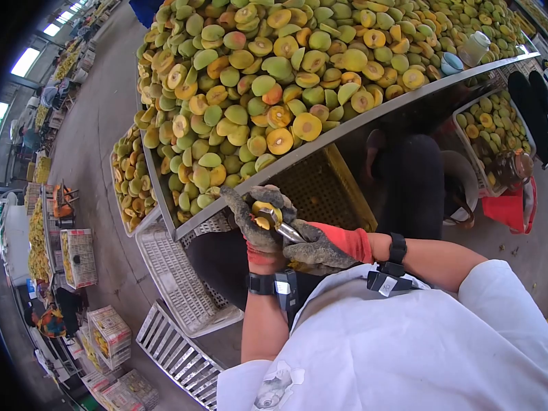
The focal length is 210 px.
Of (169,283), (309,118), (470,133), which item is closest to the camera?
(309,118)

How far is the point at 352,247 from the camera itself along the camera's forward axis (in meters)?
0.29

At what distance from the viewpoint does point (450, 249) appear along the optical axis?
0.22m

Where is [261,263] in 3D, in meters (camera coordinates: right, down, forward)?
(-0.022, 0.096, 0.344)

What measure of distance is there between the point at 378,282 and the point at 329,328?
0.324 ft

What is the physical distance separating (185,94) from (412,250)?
578 mm

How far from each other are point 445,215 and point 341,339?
700 millimetres

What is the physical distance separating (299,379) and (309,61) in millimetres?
575

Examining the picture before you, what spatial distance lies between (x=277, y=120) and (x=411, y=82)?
361 mm

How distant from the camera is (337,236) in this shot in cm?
29.7

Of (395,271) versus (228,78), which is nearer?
(395,271)

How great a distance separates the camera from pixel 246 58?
0.40 metres

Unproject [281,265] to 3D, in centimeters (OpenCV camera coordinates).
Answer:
(1.2, 10.3, 35.3)

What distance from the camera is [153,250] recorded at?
0.84 m

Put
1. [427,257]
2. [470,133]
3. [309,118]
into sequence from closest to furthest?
[427,257] < [309,118] < [470,133]

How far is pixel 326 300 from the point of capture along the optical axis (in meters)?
0.34

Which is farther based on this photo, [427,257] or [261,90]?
[261,90]

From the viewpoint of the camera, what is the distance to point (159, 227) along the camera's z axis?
35.96 inches

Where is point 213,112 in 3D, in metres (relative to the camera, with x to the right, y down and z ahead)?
(-0.153, -0.227, 0.468)

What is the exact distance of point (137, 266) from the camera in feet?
3.86

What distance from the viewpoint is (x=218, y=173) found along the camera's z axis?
0.52 metres

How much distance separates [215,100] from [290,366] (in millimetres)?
562
